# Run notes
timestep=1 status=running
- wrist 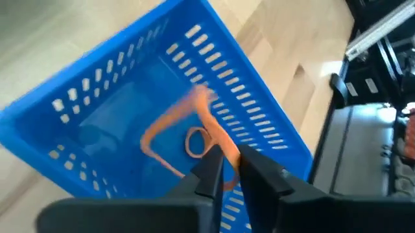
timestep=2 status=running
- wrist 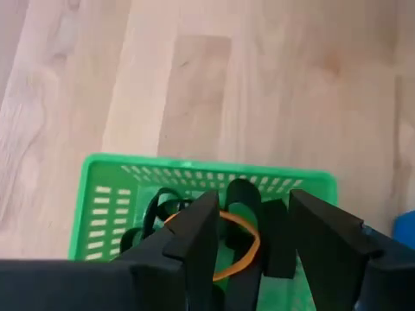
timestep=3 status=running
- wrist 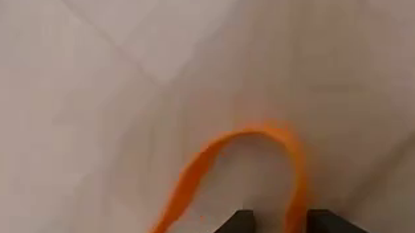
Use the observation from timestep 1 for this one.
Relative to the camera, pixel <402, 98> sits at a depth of 503 millimeters.
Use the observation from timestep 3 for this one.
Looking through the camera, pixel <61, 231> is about 115 millimeters away.
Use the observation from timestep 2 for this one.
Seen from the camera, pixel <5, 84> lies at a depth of 255 millimeters.
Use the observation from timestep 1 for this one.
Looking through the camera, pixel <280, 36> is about 262 millimeters away.
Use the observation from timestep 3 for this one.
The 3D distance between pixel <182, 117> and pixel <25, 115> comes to 39 millimeters.
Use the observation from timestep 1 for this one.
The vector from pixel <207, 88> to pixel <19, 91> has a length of 112 millimeters.
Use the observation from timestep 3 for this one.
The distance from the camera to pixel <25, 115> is 109 millimeters.
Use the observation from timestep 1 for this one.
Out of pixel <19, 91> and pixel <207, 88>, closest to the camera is pixel <19, 91>.
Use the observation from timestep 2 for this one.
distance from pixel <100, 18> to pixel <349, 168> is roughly 249 millimeters
